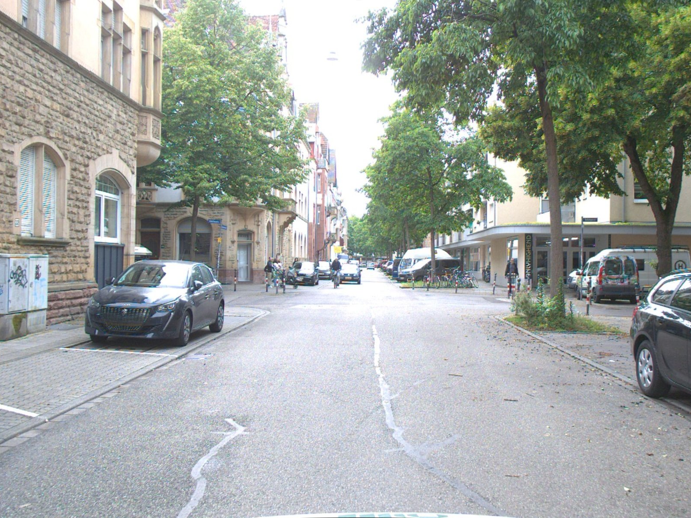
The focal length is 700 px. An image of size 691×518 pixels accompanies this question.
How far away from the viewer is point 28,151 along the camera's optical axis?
13700 mm

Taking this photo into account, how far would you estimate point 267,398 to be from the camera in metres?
7.87

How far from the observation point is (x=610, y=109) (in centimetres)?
2373

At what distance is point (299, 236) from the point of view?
208 feet

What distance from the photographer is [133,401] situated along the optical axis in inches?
302

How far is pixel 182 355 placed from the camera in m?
11.6

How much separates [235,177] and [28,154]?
19.6 meters

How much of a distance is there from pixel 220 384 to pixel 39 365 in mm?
2780

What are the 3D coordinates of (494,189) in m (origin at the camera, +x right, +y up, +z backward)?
(8.85, 3.95, -41.19)

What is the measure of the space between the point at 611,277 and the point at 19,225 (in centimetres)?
2092

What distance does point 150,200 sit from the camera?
41.9 metres

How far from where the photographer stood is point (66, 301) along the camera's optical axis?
1490 centimetres

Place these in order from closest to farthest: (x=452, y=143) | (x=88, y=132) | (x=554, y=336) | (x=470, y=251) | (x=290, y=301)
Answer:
(x=554, y=336) → (x=88, y=132) → (x=290, y=301) → (x=452, y=143) → (x=470, y=251)

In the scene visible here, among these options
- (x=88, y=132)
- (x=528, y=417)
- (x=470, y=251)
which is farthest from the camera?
(x=470, y=251)

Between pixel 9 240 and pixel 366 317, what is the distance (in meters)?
9.02

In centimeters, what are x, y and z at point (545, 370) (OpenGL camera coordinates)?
(282, -150, -981)

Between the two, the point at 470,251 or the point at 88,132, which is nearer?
the point at 88,132

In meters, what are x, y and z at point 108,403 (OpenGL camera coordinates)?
(-2.57, -1.49, -7.59)

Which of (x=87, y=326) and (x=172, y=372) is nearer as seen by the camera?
(x=172, y=372)

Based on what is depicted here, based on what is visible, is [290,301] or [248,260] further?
[248,260]

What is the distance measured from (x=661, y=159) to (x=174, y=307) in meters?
27.8

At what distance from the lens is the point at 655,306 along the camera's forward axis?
8.35m

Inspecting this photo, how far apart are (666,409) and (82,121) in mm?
13327
